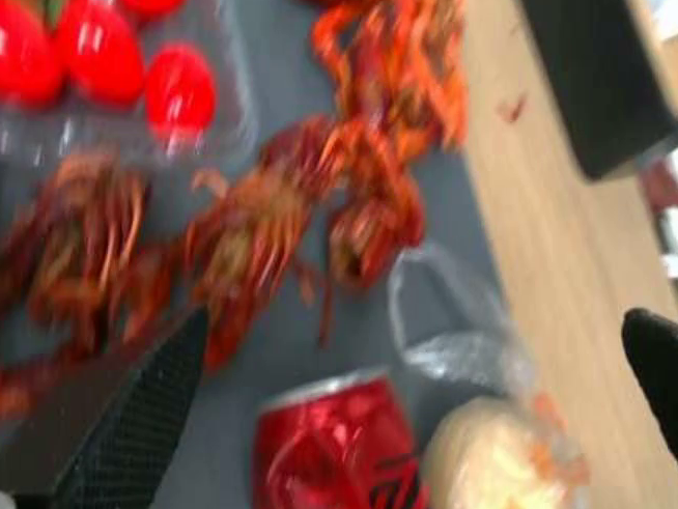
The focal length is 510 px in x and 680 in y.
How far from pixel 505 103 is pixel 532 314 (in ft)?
0.409

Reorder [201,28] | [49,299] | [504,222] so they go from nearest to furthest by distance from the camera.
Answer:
[49,299] < [201,28] < [504,222]

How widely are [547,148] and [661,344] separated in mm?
317

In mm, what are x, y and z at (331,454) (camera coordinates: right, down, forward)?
(-3, 54, 180)

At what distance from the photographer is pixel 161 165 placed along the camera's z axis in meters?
0.211

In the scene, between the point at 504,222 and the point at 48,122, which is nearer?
the point at 48,122

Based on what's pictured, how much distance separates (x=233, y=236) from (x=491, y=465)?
13.1cm

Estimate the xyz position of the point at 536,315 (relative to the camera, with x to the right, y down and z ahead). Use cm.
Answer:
(13.4, 3.1, 33.4)

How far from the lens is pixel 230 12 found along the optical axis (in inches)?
10.33

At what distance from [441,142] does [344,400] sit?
0.590 ft

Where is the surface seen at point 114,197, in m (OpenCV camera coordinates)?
(-0.082, -0.015, 0.192)

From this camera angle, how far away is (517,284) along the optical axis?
13.10 inches

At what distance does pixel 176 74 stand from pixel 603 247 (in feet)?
1.128

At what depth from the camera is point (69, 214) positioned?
18.3 cm

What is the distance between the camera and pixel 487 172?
0.348 m

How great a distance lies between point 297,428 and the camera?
0.588ft

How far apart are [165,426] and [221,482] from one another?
0.374ft

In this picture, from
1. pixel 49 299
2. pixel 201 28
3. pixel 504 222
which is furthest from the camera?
pixel 504 222

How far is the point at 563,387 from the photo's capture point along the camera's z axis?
1.075ft

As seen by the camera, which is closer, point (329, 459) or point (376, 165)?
point (329, 459)

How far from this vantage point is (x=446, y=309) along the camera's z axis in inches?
11.22

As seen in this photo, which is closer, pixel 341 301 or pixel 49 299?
pixel 49 299

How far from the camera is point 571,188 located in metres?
0.401
